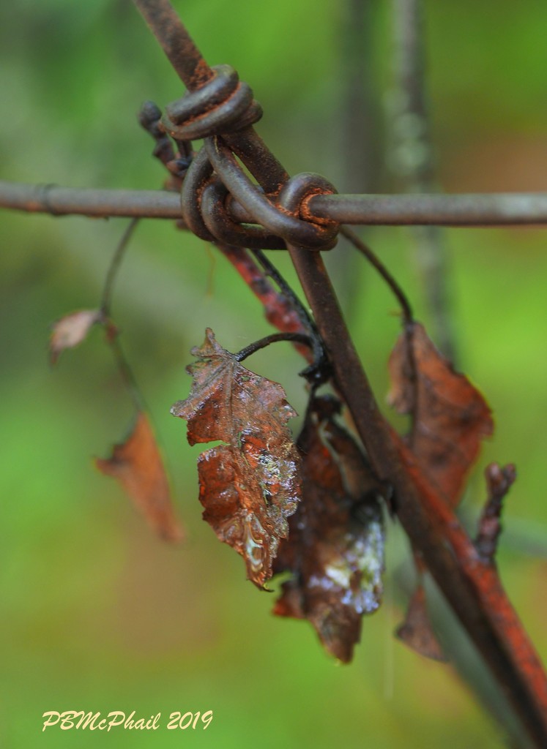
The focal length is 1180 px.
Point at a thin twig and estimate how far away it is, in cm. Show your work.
Position in the image: (493, 509)
Edges: (484, 560), (504, 466)
Apparent size = √((504 − 484)² + (560 − 466)²) = 96 px
Actual size ≈ 1.2 cm
Distance = focal length × actual size ÷ apparent size = 1180 × 1.2 ÷ 96 = 14.8 cm
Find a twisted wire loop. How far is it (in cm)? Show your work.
Position in the image: (231, 178)
Edges: (184, 95), (313, 249)
Apparent size = √((313 − 184)² + (249 − 95)²) = 201 px
Actual size ≈ 1.9 cm
Distance = focal length × actual size ÷ apparent size = 1180 × 1.9 ÷ 201 = 11.2 cm
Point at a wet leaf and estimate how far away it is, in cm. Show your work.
Position in the image: (332, 535)
Edges: (330, 398), (335, 656)
Apparent size = √((335 − 330)² + (656 − 398)²) = 258 px
Actual size ≈ 3.2 cm
Distance = focal length × actual size ÷ apparent size = 1180 × 3.2 ÷ 258 = 14.6 cm
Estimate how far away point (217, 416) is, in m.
0.123
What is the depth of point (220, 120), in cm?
11.2
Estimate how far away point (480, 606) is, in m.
0.148
